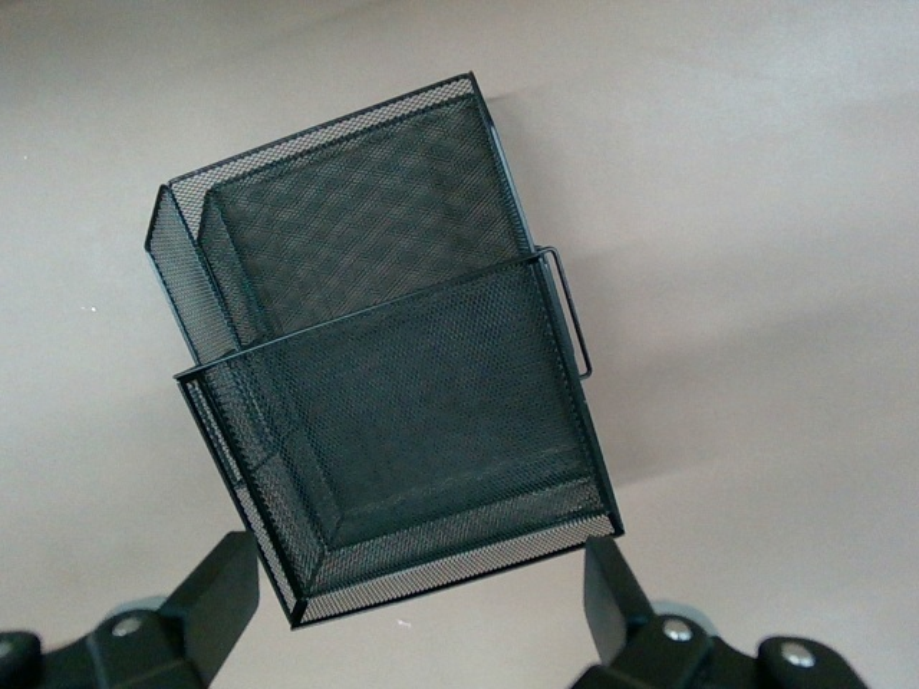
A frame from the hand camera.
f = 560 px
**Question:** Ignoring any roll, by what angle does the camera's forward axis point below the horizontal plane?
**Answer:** 79°

